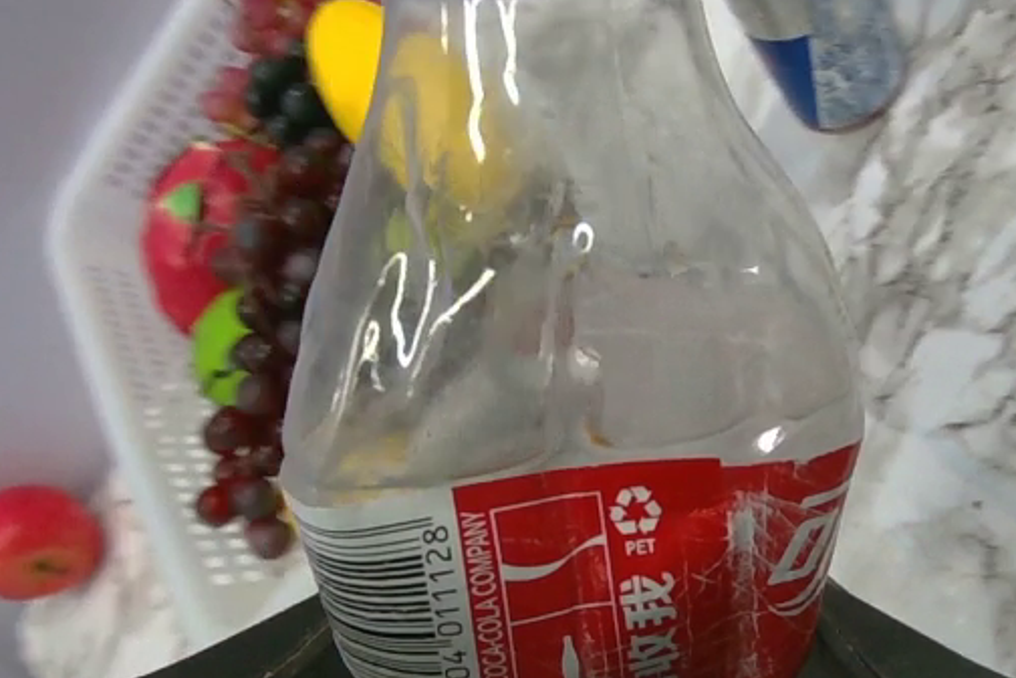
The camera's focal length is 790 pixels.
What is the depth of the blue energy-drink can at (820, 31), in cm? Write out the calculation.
True span ≈ 5.1 cm
Opposite edges: (756, 48), (889, 13)
Span in pixels = √((889 - 756)² + (48 - 13)²) = 138 px
Depth = focal length × true span / span in pixels = 790 × 5.1 / 138 = 29.2 cm
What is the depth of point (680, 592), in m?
0.076
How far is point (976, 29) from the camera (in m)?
0.320
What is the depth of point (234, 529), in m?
0.377
